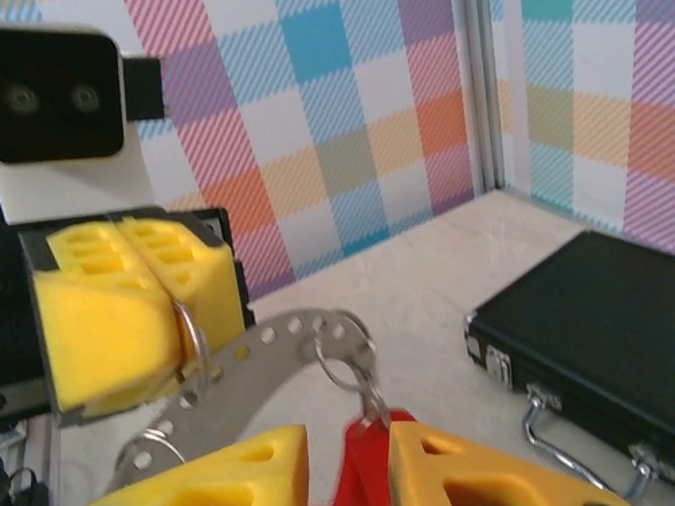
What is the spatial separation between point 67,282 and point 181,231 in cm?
4.3

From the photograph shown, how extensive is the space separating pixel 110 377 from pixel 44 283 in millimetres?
27

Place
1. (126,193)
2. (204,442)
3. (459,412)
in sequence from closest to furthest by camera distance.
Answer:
(204,442) → (126,193) → (459,412)

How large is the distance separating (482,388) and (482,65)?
1.699 ft

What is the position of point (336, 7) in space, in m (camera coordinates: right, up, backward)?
(-0.002, 0.330, -0.705)

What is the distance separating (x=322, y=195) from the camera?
31.59 inches

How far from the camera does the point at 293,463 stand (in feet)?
0.252

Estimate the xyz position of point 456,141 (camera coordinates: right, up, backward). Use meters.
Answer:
(0.198, 0.185, -0.873)

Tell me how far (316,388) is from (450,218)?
1.226 feet

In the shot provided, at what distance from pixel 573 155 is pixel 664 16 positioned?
0.221 metres

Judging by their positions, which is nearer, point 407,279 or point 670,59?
point 670,59

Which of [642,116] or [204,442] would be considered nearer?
[204,442]

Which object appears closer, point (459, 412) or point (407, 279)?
point (459, 412)

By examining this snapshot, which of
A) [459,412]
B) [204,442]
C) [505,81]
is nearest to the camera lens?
[204,442]

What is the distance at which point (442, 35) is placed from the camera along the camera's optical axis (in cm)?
78.8

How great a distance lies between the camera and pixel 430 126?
2.754ft

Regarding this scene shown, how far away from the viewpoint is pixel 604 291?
49.7cm

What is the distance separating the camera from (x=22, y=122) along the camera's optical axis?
16.3 cm

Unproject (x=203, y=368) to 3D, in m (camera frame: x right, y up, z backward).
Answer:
(-0.030, -0.026, -0.119)

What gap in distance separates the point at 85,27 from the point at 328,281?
0.599 metres

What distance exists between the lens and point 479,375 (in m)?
0.534

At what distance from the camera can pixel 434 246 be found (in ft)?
2.510

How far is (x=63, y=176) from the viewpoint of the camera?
0.589 ft
